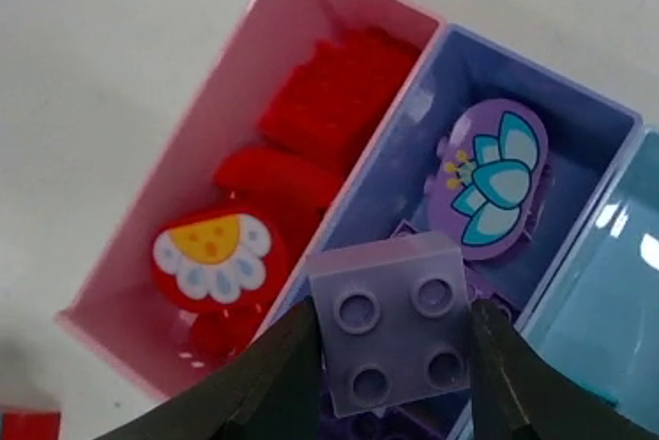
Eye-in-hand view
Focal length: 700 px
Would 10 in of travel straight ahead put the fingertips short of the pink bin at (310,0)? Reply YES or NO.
NO

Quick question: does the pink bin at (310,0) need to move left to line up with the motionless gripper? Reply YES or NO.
NO

